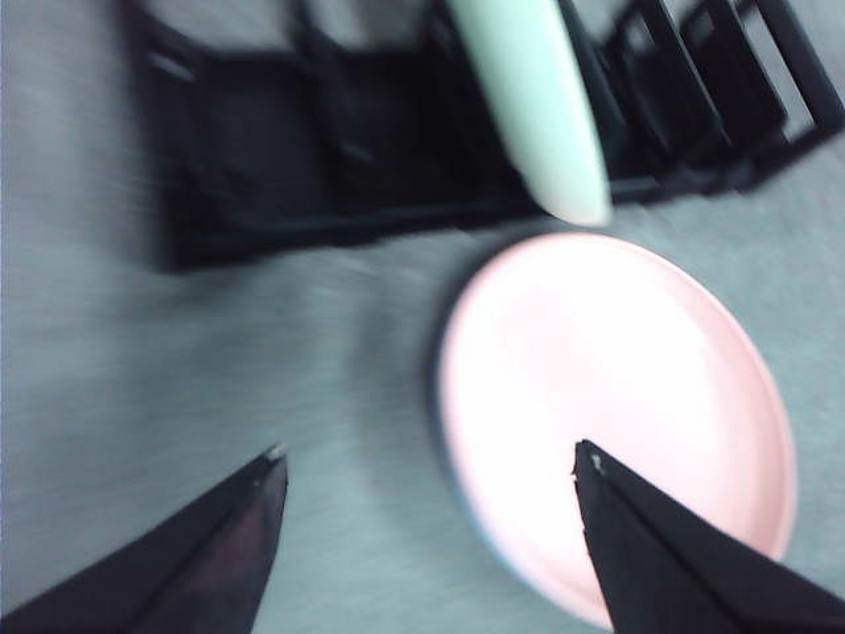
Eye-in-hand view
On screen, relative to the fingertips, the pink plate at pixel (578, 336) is higher.
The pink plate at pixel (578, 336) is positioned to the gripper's right.
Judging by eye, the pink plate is 34.4 cm from the camera.
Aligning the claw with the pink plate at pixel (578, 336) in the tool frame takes 8.3 cm right and 5.9 cm down.
